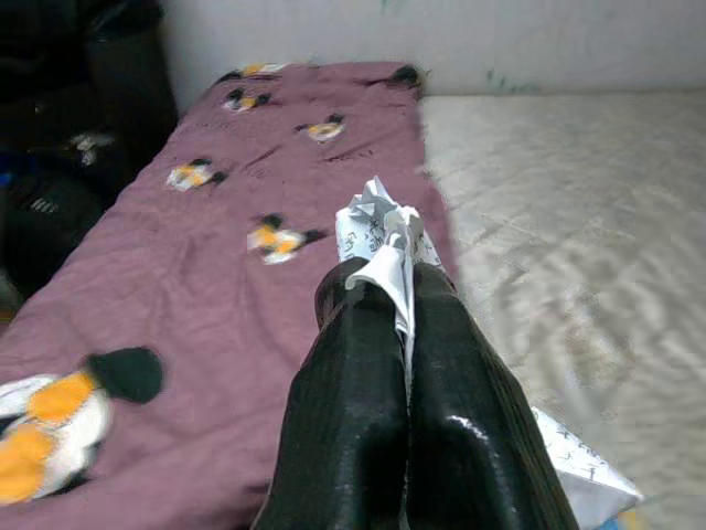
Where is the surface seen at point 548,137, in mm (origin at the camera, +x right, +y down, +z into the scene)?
(465, -295, 1050)

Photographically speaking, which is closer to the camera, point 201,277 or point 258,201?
point 201,277

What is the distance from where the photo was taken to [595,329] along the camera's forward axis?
566 mm

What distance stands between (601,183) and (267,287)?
67.4 cm

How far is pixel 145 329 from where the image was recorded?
565 mm

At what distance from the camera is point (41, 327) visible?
1.878 feet

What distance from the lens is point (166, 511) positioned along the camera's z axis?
337 mm

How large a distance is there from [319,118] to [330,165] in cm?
23.8

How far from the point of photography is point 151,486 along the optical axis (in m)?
0.352

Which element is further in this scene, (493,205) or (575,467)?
(493,205)

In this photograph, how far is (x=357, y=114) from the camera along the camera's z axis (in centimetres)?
109.3

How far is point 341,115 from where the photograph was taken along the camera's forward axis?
109.3 centimetres

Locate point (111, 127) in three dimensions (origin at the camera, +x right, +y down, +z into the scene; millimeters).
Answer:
(-571, -325, 1075)

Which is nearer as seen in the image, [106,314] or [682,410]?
[682,410]

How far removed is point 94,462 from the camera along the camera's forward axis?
42.1 centimetres

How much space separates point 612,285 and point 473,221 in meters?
0.235

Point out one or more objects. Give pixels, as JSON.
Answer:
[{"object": "crumpled paper scrap", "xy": [381, 225]}]

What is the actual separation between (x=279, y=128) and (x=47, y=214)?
1.927 feet
